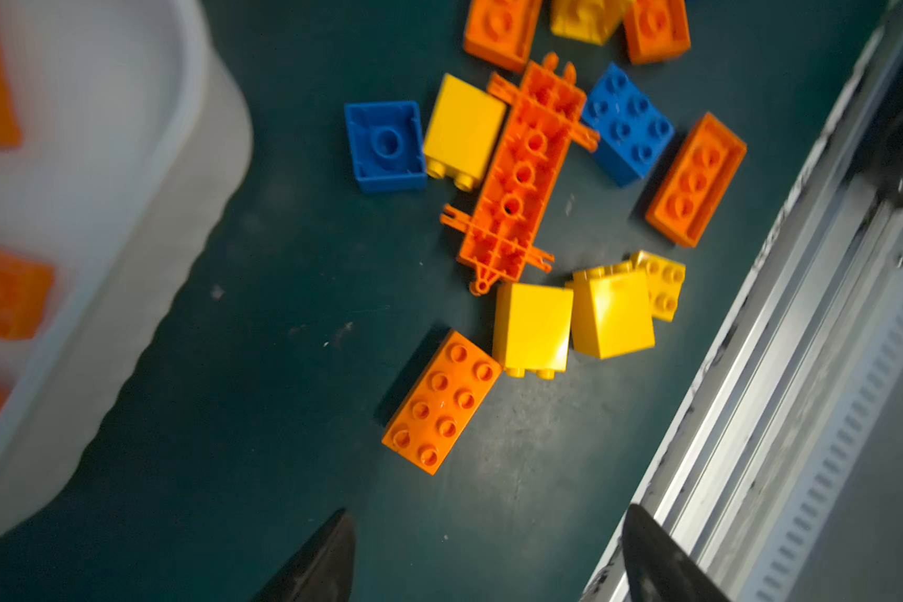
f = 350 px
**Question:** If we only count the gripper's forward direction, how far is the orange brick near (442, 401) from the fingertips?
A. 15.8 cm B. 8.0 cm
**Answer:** B

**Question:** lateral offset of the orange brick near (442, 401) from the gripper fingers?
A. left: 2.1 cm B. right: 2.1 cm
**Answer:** A

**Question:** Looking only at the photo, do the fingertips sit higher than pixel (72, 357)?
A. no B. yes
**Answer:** A

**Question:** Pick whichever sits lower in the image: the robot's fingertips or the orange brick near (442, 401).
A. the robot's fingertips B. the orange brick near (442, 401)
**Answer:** A

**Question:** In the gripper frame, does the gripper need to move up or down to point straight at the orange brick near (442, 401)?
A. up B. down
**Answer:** B

